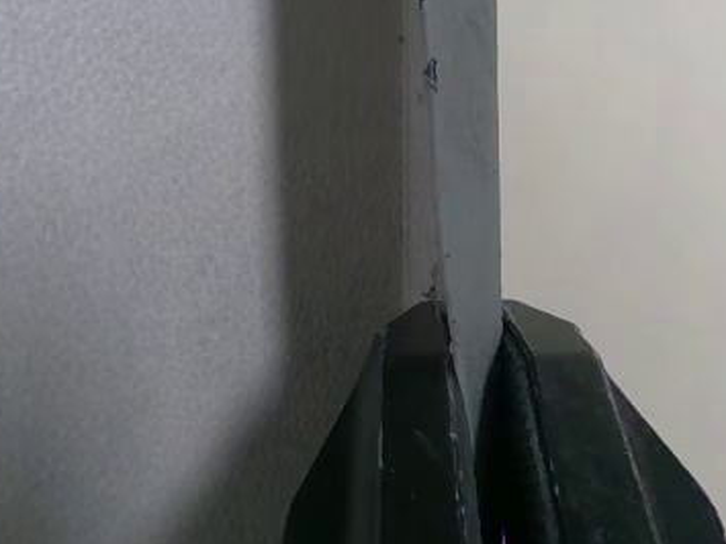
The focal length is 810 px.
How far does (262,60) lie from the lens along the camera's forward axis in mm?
110

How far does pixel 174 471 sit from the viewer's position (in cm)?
9.5

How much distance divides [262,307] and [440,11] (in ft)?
0.139

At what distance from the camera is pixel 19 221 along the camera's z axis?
0.102 m

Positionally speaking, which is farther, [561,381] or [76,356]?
[76,356]

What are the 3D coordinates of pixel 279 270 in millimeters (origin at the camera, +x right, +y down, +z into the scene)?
(-11, 0, 103)

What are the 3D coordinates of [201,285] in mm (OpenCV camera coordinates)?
(-20, 2, 102)

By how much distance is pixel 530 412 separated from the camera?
2.76 inches

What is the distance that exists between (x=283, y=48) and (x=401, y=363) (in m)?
0.054

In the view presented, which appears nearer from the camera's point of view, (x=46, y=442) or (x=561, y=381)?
(x=561, y=381)

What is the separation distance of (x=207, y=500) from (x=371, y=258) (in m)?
0.035

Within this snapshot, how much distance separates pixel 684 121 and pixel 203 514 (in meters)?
0.086

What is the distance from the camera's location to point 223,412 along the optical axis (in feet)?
0.319

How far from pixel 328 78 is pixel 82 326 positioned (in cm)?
4.5

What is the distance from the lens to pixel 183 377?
0.098 metres

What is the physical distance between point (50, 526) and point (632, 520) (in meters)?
0.065

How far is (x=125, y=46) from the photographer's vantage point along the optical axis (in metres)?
0.108

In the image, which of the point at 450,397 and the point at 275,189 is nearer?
the point at 450,397

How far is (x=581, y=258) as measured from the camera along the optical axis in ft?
0.367

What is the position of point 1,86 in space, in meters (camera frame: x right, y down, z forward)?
(-0.047, -0.024, 0.106)

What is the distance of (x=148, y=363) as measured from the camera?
99 millimetres
